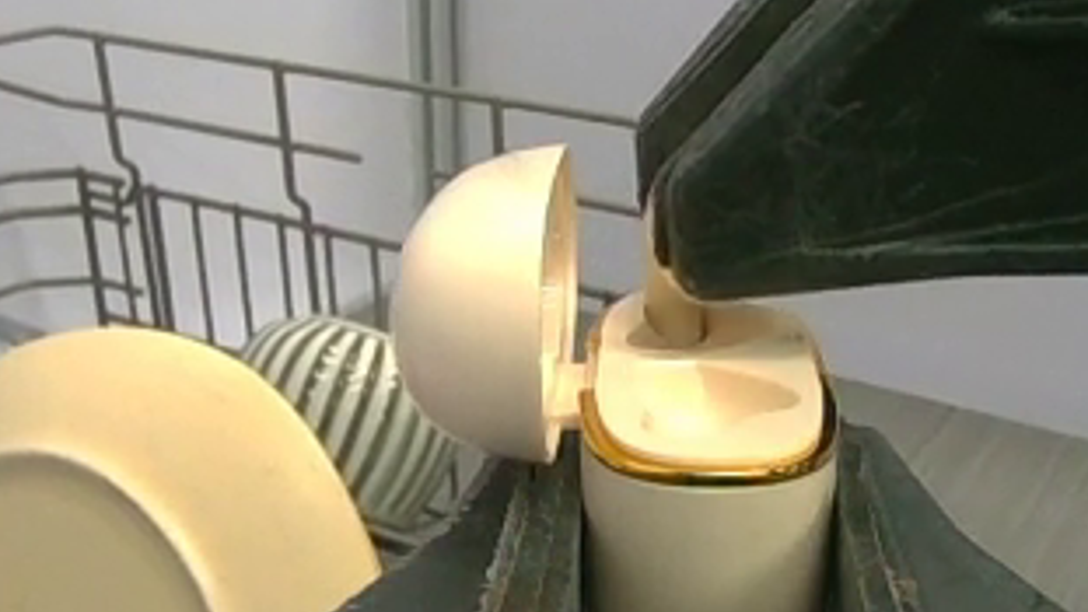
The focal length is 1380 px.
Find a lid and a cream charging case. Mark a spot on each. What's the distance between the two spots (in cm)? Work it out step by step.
Lid: at (484, 278), depth: about 10.9 cm
Cream charging case: at (711, 435), depth: about 11.3 cm
Gap in the image plane: about 2.2 cm
Depth gap = 11.3 - 10.9 = 0.4 cm
Distance = sqrt(gap in the image plane^2 + depth gap^2) = sqrt(2.2^2 + 0.4^2) = 2.2 cm
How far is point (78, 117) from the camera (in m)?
0.745
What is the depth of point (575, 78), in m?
0.962
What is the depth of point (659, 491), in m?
0.110
